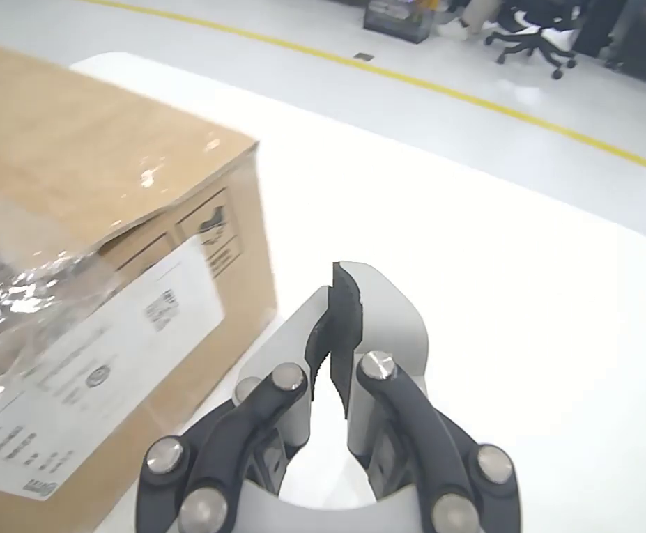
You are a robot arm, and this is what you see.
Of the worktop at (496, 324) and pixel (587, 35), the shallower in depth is the worktop at (496, 324).
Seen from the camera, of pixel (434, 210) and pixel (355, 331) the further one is pixel (434, 210).
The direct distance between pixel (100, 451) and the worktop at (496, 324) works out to 0.310 m.
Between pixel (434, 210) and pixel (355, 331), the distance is 0.328 m.
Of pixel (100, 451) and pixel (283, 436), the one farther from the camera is pixel (100, 451).
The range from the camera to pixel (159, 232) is 0.152 m.
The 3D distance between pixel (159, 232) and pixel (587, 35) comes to 3.587 m.
